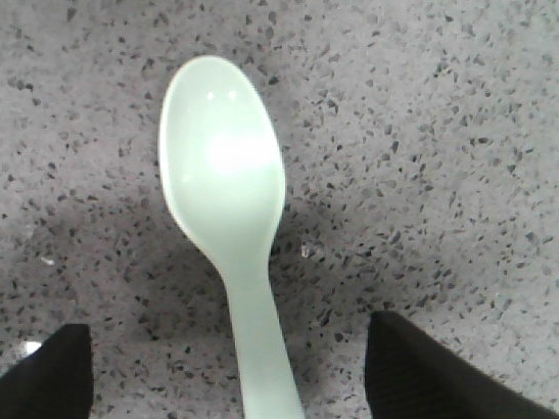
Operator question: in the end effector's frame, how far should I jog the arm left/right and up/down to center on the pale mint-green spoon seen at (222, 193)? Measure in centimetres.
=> Move 0.1 cm left and 3.0 cm up.
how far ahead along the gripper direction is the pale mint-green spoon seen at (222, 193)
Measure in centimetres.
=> 2.8 cm from the fingertips.
